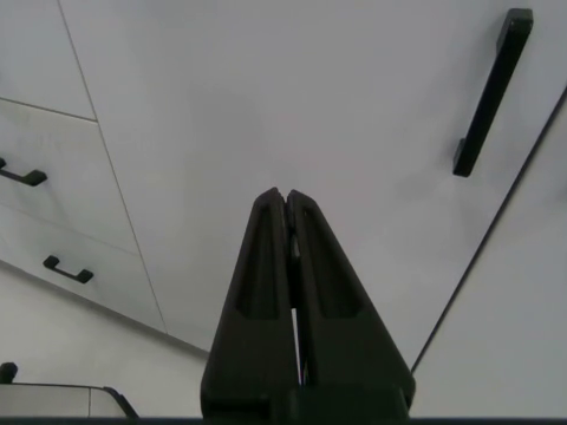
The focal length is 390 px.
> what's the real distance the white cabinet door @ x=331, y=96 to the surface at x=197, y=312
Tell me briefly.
Best guess: 16.3 in.
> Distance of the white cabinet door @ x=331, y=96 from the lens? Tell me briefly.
11.0 in from the camera.
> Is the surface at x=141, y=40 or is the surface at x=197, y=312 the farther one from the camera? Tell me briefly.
The surface at x=197, y=312, I'd say.
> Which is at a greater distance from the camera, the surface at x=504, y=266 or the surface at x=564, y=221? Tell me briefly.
Probably the surface at x=504, y=266.
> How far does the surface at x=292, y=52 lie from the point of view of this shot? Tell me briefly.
10.6 in from the camera.
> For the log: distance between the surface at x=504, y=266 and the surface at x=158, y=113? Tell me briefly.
About 12.8 in apart.
